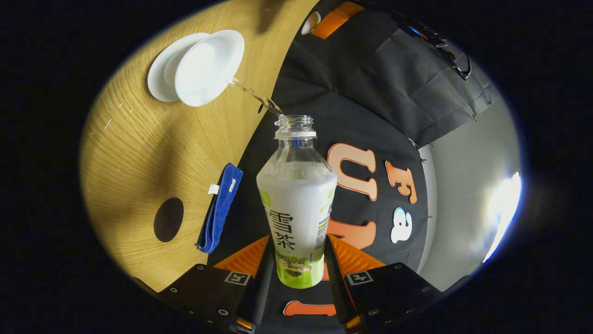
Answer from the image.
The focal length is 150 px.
(1) I'd like the distance from the camera to the bottle near (296, 204).
Solution: 81 millimeters
(2) Depth-wise, the surface at (406, 204) or the surface at (320, 173): which comes first?
Solution: The surface at (320, 173)
(3) how far apart the surface at (320, 173) and the bottle near (296, 204)
Solution: 24 millimeters
(4) How far is the surface at (396, 201) from where the picture was taken?
Solution: 684 millimeters
(5) Give the depth of the surface at (326, 69) relative to the camera.
Solution: 662 millimeters
(6) Can you tell how far the surface at (378, 149) is from the camera?
Solution: 763 millimeters
(7) Is the surface at (366, 98) out past 1000 millimeters from the camera? Answer yes or no.
Solution: No
(8) depth of the surface at (407, 171)
Solution: 817 millimeters
